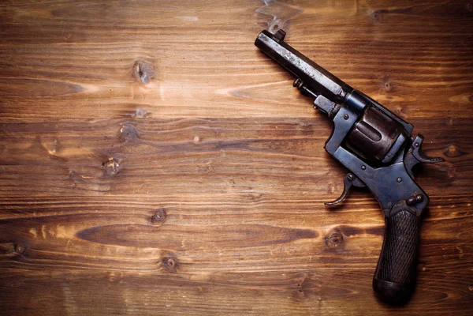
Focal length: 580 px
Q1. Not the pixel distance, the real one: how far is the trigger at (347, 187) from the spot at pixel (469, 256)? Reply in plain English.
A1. That's roughly 14.2 cm.

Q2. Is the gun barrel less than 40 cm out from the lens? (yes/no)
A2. no

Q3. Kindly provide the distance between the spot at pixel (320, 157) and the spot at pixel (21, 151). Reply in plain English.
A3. Roughly 29.6 cm in a straight line.

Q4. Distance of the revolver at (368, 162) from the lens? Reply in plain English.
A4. Somewhere near 53.7 cm.

